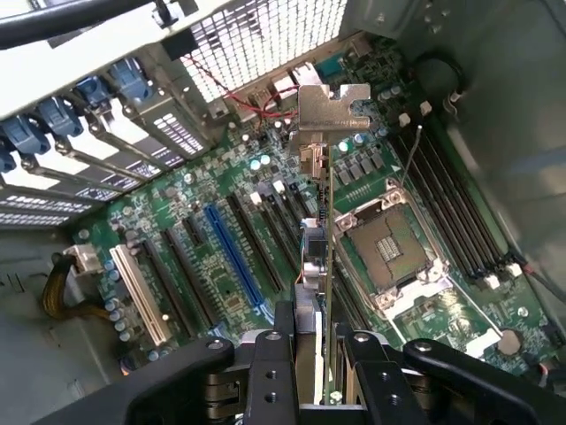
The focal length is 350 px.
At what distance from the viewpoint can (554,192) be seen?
0.218 m

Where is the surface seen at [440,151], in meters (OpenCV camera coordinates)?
(0.133, -0.054, 0.292)

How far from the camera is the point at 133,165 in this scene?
24.9 centimetres

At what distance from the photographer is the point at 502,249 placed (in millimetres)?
288

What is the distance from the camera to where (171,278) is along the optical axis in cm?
29.1

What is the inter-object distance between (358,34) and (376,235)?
0.160 meters

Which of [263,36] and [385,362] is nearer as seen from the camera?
[385,362]

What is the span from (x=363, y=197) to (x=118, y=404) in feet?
0.810

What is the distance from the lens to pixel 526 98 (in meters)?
0.204

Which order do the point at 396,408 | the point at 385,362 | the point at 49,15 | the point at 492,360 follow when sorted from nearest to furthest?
1. the point at 396,408
2. the point at 385,362
3. the point at 49,15
4. the point at 492,360

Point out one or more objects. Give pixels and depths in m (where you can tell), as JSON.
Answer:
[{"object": "silver bracket", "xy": [331, 106]}, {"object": "gpu", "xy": [325, 265]}, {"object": "processor socket", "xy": [388, 252], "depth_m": 0.288}]

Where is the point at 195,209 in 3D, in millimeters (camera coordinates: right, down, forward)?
(-73, -6, 294)

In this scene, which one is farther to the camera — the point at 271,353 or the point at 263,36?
the point at 263,36

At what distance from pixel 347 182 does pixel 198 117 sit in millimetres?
128

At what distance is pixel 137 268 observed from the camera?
28.7 centimetres

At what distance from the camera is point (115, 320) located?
11.13 inches

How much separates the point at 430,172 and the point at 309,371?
221 mm

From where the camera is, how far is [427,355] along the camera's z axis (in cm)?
9.9
